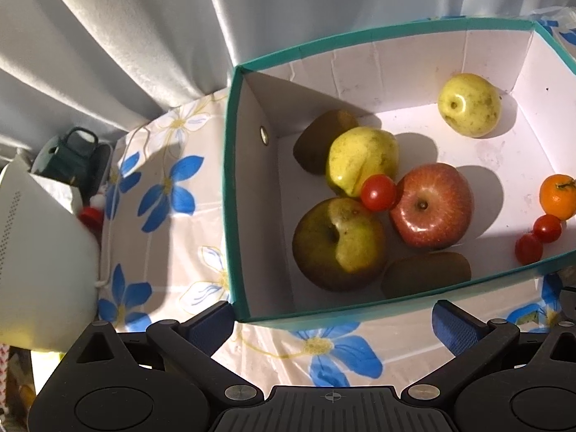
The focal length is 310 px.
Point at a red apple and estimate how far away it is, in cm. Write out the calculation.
Location: (431, 204)
Endpoints: (424, 248), (440, 163)
Apparent size = sqrt((440 - 424)^2 + (248 - 163)^2) = 86 px
Real size: about 6.4 cm
Distance = focal length * real size / apparent size = 310 * 6.4 / 86 = 23.1 cm
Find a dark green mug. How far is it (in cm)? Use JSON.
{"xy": [69, 153], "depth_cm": 33.3}
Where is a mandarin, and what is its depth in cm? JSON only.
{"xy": [560, 196], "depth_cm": 21.3}
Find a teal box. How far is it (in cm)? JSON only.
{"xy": [414, 30], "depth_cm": 21.8}
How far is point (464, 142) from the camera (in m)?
0.284
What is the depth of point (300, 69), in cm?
24.4
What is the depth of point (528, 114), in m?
0.278
